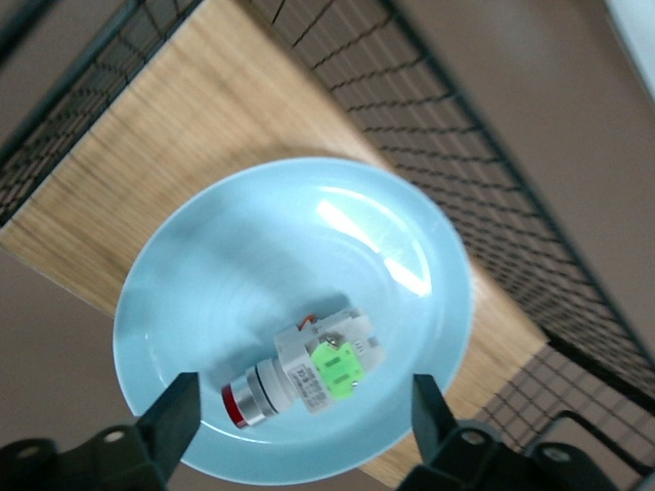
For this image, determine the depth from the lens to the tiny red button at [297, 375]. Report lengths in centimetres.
around 19.6 centimetres
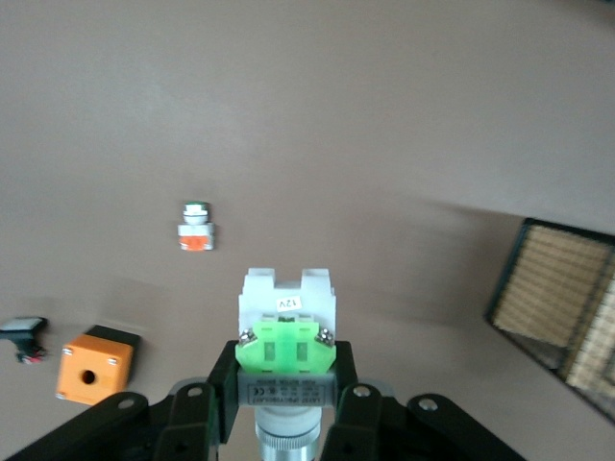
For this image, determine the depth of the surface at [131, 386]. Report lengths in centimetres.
around 54.6 centimetres
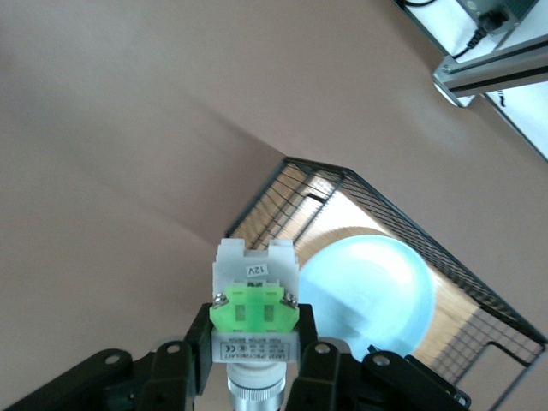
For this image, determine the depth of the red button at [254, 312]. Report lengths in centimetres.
around 13.5 centimetres
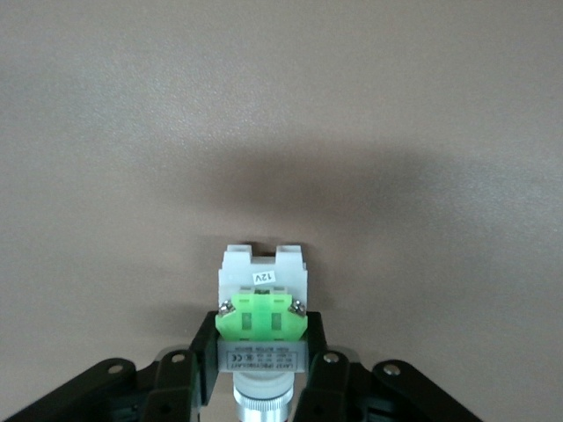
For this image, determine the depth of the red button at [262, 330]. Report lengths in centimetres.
around 13.7 centimetres
